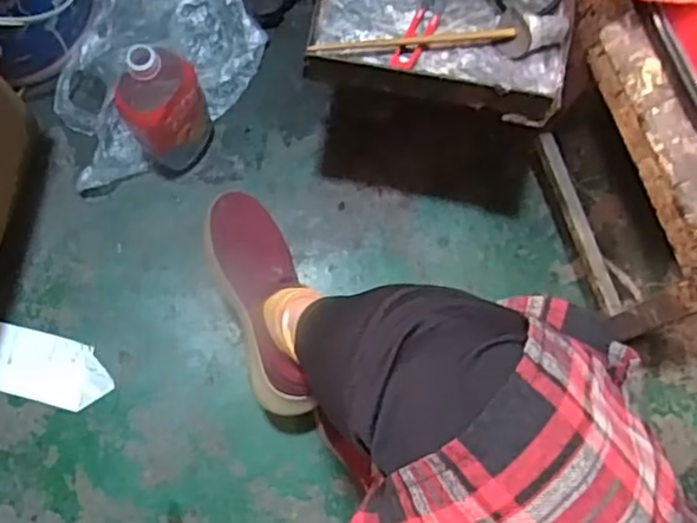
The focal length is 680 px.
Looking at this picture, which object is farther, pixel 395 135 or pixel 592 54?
pixel 395 135

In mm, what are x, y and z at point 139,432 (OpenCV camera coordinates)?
(-258, 211, 801)

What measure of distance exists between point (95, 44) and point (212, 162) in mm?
210

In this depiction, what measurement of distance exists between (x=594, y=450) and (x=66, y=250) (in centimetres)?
72.6

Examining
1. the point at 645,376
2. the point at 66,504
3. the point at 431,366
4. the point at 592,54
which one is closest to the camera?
the point at 431,366

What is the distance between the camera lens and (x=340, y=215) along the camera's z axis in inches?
34.86

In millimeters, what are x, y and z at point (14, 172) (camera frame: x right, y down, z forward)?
(-406, -107, 786)

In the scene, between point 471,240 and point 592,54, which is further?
point 471,240

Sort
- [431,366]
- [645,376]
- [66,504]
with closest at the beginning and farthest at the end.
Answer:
[431,366] → [66,504] → [645,376]

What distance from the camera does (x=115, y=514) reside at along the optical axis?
778mm

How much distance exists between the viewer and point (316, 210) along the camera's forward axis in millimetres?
885

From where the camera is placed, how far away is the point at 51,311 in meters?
0.821

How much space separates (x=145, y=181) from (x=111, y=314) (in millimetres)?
182

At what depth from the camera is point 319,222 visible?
0.882 meters

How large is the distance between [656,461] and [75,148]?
2.594 ft

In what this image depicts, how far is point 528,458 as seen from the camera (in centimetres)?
28.2

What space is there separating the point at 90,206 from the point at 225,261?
0.876 ft

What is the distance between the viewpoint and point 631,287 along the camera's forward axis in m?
0.893

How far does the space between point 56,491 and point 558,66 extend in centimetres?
72.1

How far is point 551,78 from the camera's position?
24.99 inches

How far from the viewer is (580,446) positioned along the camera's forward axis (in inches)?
11.27

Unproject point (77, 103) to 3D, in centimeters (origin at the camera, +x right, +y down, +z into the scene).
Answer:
(-37.6, -21.8, 90.8)

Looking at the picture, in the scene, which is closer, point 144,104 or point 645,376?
point 144,104
